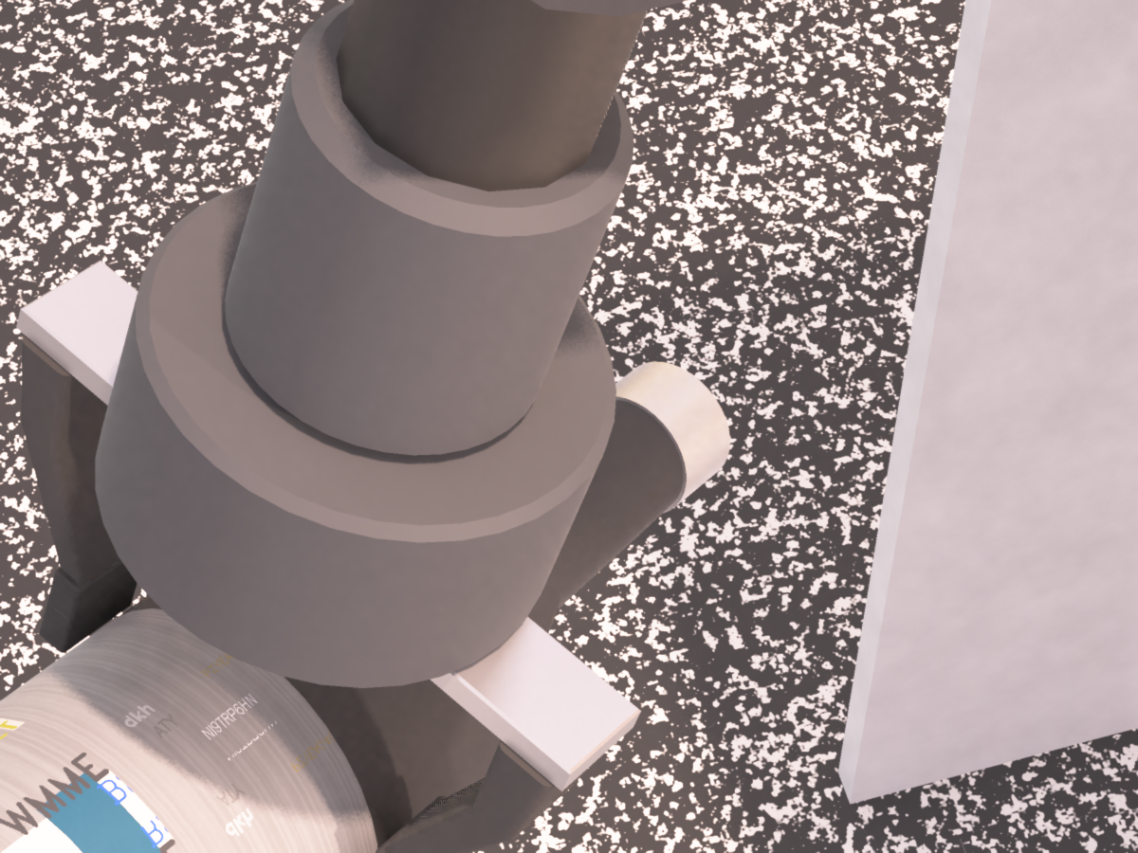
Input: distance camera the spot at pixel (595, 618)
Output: Roughly 5.7 ft from the viewpoint.
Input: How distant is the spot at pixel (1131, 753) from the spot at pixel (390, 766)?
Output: About 3.8 ft, straight-line.
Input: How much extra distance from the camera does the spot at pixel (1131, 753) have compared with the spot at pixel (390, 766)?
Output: 3.6 ft.
